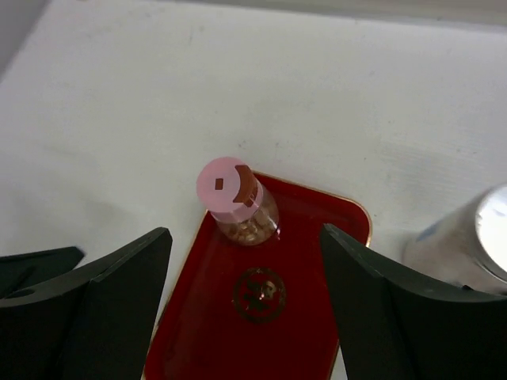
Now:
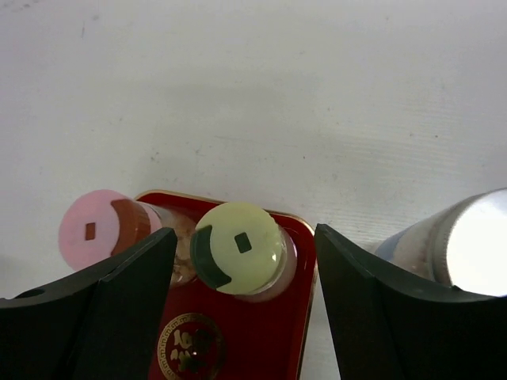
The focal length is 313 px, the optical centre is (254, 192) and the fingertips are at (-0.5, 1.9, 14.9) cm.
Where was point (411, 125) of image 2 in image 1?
[458, 142]
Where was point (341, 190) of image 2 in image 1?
[393, 188]
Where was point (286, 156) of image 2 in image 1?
[350, 154]
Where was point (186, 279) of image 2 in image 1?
[262, 239]
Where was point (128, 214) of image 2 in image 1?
[247, 176]
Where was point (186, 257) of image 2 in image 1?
[264, 223]
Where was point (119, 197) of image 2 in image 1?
[241, 163]
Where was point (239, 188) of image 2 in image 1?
[309, 175]
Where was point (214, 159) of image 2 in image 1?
[290, 151]
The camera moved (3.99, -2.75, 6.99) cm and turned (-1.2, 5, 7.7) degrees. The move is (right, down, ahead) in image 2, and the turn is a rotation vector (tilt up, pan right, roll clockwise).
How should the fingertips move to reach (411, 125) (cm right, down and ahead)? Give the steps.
Match in image 1: (458, 142)
Lens distortion: small
Without the rotation = (458, 142) rotated by (1.2, -5, -7.7) degrees = (414, 114)
Disparity in y = 114 - 125 = -11 px
Pixels from centre = 114 - 192 = -78 px
Depth = (focal length * move down - pixels from centre * move ahead) / disparity = (313 * (-2.75) - (-78) * 6.99) / (-11) = (-860.75 - (-545.22)) / (-11) = -315.53 / (-11) = 28.7 cm
Right of the camera = (x - centre x) * depth / focal length = (411 - 254) * 28.7 / 313 = 14.4 cm
Down from the camera = (y - centre y) * depth / focal length = (125 - 192) * 28.7 / 313 = -6.1 cm
Offset = (right, down, depth) - fingertips = (14.4, -6.1, 28.7) - (-0.5, 1.9, 14.9) = (14.9, -8.0, 13.8) cm
Would the fingertips close on that exact spot? no
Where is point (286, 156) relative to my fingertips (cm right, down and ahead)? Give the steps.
Match in image 1: (350, 154)
Lens distortion: small
Without the rotation = (350, 154) rotated by (1.2, -5, -7.7) degrees = (315, 138)
Disparity in x = 315 - 286 = 29 px
Pixels from centre = 315 - 254 = 61 px
Depth = (focal length * move right - pixels from centre * move ahead) / disparity = (313 * 3.99 - 61 * 6.99) / 29 = (1248.87 - 426.39) / 29 = 822.48 / 29 = 28.4 cm
Right of the camera = (x - centre x) * depth / focal length = (286 - 254) * 28.4 / 313 = 2.9 cm
Down from the camera = (y - centre y) * depth / focal length = (156 - 192) * 28.4 / 313 = -3.3 cm
Offset = (right, down, depth) - fingertips = (2.9, -3.3, 28.4) - (-0.5, 1.9, 14.9) = (3.4, -5.2, 13.5) cm
Would the fingertips close on that exact spot? no
